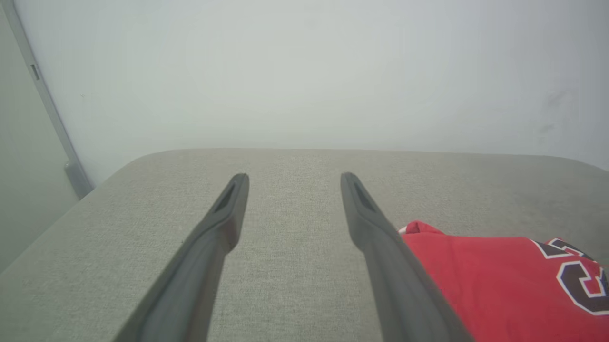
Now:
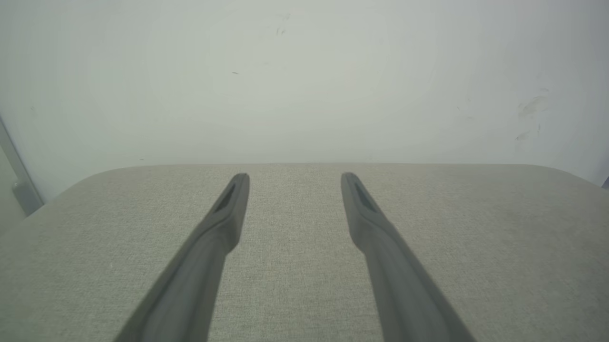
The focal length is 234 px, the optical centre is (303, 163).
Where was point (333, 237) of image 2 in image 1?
hidden
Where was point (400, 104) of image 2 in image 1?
[426, 94]
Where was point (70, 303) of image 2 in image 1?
[151, 256]
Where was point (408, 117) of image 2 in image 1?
[433, 107]
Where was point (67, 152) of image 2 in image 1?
[114, 136]
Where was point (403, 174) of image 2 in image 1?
[427, 160]
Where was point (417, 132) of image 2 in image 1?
[441, 122]
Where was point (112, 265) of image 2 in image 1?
[181, 227]
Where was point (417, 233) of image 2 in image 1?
[441, 212]
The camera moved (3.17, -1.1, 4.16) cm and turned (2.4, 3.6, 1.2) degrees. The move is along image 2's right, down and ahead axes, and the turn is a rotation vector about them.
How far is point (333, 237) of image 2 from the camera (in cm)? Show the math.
Match in image 1: hidden, so can't triangulate
Depth by eye ≈ 28.9 cm
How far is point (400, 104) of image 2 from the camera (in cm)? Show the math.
Match in image 1: (426, 94)
Lens distortion: small
Without the rotation = (426, 94) rotated by (-2.4, -3.6, -1.2) degrees = (405, 104)
Disparity in x = 405 - 400 = 5 px, too small to triangulate
Depth by eye ≈ 62.3 cm
